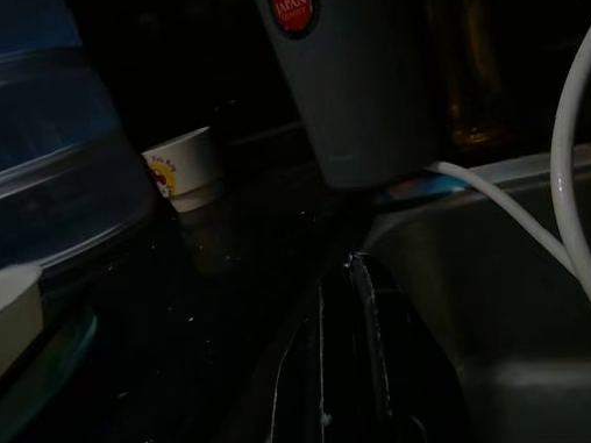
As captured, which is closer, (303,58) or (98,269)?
(303,58)

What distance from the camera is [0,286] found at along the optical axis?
0.332 meters

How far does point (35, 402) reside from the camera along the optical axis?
230 millimetres

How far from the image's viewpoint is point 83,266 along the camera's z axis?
509mm

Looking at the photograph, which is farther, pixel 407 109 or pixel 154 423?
pixel 407 109

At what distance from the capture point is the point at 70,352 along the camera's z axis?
0.263 metres

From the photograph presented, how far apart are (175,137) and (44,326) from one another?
37.0 cm

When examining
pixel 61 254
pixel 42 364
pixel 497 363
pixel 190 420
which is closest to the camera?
pixel 190 420

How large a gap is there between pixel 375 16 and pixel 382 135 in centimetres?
9.1

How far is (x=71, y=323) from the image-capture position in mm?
295

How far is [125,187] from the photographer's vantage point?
0.562 m

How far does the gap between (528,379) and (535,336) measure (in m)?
0.040

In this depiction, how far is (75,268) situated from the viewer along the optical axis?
516 mm

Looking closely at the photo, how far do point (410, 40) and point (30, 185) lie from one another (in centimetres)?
40.1

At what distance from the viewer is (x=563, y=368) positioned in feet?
1.320

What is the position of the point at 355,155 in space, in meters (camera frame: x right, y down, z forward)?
(0.051, -0.056, 0.390)

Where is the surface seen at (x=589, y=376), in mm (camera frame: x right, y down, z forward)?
(251, 132, 392)

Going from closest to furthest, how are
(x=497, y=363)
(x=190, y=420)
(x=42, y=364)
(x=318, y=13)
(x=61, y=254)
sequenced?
(x=190, y=420)
(x=42, y=364)
(x=318, y=13)
(x=497, y=363)
(x=61, y=254)

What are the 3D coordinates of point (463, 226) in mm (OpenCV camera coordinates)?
(141, 3, 386)

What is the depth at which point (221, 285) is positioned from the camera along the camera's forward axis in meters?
0.326

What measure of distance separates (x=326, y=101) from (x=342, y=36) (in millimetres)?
53

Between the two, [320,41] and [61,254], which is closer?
[320,41]

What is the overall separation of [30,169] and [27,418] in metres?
0.341
